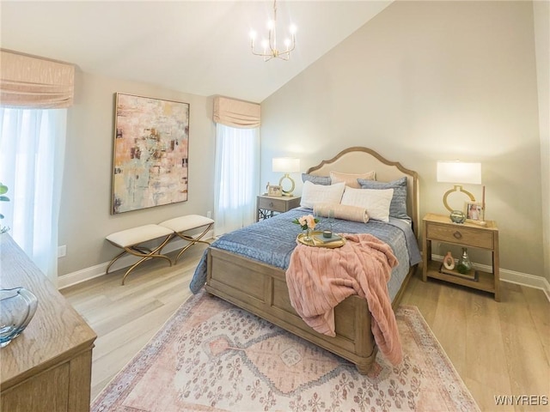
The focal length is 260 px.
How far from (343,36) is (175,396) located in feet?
14.0

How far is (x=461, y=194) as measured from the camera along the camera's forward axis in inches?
117

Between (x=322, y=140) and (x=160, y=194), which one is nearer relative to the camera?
(x=160, y=194)

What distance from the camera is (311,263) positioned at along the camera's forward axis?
172 centimetres

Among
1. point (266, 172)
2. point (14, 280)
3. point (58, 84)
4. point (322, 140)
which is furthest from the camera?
point (266, 172)

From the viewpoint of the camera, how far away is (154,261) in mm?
3283

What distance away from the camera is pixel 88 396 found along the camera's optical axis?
0.73m

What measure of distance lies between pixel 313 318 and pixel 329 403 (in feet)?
1.44

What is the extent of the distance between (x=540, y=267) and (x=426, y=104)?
209 cm

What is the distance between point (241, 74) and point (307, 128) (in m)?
1.25

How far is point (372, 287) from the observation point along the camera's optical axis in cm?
157

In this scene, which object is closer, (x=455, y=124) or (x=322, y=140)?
(x=455, y=124)

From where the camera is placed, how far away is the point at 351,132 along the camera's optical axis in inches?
145

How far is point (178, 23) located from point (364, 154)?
2603mm

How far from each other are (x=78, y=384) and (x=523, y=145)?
148 inches

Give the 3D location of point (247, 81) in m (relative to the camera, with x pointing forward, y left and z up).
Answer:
(3.91, 0.41, 1.87)

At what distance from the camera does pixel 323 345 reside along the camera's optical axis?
67.6 inches

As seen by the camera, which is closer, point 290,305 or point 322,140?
point 290,305

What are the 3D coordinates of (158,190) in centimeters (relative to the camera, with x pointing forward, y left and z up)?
(334, 150, 19)

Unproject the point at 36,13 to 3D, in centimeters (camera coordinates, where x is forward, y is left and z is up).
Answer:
(197, 180, 146)

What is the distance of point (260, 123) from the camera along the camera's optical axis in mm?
4664

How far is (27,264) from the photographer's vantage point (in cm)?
117

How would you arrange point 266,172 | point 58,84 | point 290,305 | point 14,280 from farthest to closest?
point 266,172, point 58,84, point 290,305, point 14,280
